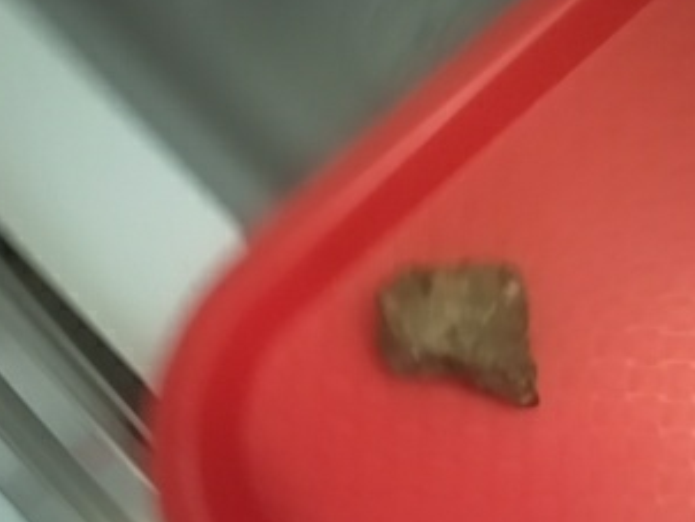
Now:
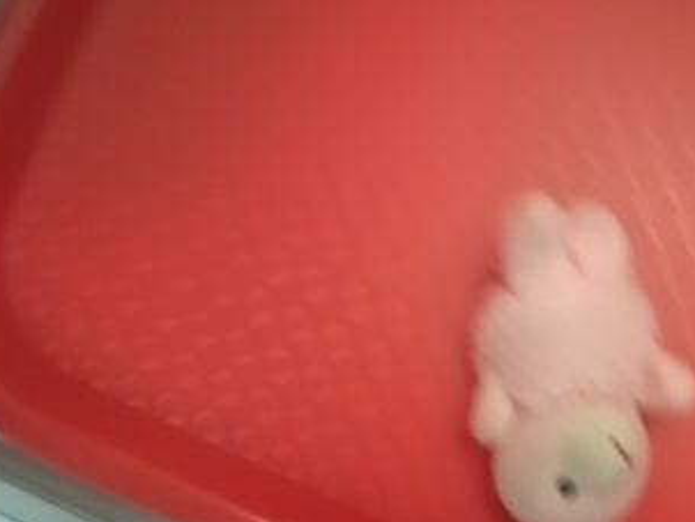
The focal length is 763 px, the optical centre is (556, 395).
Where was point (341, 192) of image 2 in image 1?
[627, 470]
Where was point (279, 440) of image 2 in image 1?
out of view
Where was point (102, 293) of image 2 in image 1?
[345, 464]
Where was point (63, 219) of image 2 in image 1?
[336, 373]
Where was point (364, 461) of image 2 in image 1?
out of view
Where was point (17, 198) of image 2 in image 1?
[297, 330]
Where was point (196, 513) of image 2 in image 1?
out of view
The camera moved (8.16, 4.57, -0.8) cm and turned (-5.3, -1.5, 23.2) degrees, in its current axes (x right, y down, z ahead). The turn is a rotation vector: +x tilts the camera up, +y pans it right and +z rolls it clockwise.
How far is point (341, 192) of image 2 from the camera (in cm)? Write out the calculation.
Match in image 1: (627, 470)
Lens distortion: small
Without the rotation = (627, 470) rotated by (5.3, 1.5, -23.2) degrees = (656, 363)
Disparity in x = 656 − 341 = 315 px
Pixels from centre = 656 − 556 = 100 px
Depth = (focal length × move right − pixels from centre × move ahead) / disparity = (763 × 8.16 − 100 × (-0.8)) / 315 = (6226.08 − (-80)) / 315 = 6306.08 / 315 = 20.0 cm
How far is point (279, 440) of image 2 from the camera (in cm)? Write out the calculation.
Match in image 1: out of view, so can't triangulate
Estimated depth ≈ 20.1 cm
